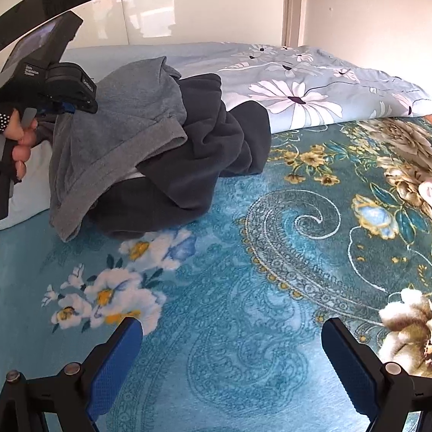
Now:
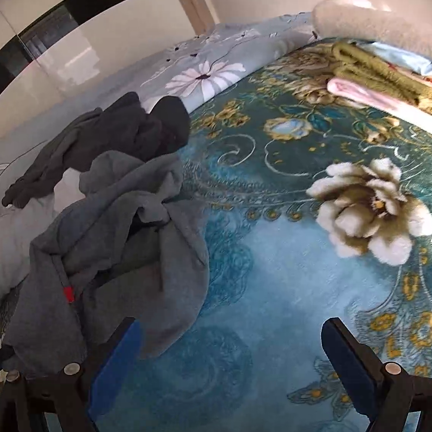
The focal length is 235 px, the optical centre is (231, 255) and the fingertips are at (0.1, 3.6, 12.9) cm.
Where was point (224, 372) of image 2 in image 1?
out of view
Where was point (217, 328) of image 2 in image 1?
out of view
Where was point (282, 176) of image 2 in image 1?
[361, 280]
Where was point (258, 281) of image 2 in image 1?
[304, 399]
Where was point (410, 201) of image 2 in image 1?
out of view
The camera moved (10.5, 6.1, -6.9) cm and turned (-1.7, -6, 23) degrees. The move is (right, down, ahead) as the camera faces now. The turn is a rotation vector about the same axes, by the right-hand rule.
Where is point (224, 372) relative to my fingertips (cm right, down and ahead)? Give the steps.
Same point in image 1: out of view, so can't triangulate
Estimated depth ~ 21.1 cm
Right of the camera ~ -0.6 cm
Down from the camera ~ 11.5 cm
From the fingertips = (right, down, depth) - fingertips = (-0.6, 11.5, 21.1) - (0.1, 3.6, 12.9) = (-0.7, 7.9, 8.2) cm
Between the fingers? no
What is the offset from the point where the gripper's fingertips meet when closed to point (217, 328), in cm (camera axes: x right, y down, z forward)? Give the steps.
Same point in image 1: out of view, so can't triangulate
Estimated depth ~ 23.5 cm
Right of the camera ~ -1.4 cm
Down from the camera ~ 7.6 cm
From the fingertips = (right, down, depth) - fingertips = (-1.4, 7.6, 23.5) - (0.1, 3.6, 12.9) = (-1.5, 4.0, 10.6) cm
Between the fingers? no
